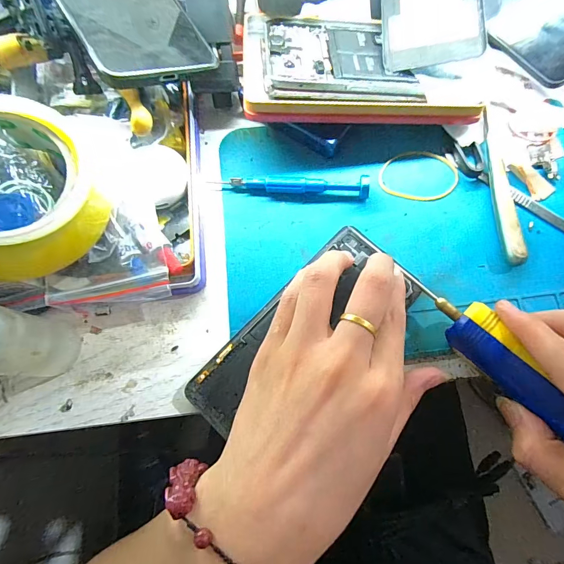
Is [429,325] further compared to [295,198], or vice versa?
[295,198]

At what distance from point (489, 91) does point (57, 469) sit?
904mm

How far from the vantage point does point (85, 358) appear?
254 mm

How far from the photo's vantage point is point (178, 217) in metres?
0.275

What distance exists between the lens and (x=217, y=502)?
0.537 feet

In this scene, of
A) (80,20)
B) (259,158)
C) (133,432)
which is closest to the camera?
(80,20)

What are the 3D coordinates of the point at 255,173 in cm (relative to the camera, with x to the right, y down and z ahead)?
(-1.9, -8.5, 28.5)

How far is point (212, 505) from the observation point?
164mm

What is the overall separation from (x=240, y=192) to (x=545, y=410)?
0.246 metres

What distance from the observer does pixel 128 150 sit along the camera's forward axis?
0.257 m

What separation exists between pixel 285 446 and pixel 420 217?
190 millimetres

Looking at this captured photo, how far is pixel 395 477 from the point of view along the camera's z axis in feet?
1.272

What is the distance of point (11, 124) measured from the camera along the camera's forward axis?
0.736ft

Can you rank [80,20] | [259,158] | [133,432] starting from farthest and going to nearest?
[133,432] > [259,158] > [80,20]

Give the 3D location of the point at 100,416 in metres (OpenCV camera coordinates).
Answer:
(-0.115, 0.087, 0.241)

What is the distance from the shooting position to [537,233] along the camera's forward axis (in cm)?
24.8

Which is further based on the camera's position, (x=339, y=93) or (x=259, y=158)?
(x=259, y=158)

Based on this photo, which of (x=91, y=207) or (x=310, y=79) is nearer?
(x=91, y=207)

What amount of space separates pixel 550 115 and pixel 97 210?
34.9cm

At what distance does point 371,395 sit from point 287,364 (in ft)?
0.145

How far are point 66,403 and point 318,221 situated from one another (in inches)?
8.25

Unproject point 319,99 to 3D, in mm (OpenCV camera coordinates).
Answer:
(29, -132, 257)

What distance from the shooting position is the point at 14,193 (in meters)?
0.222
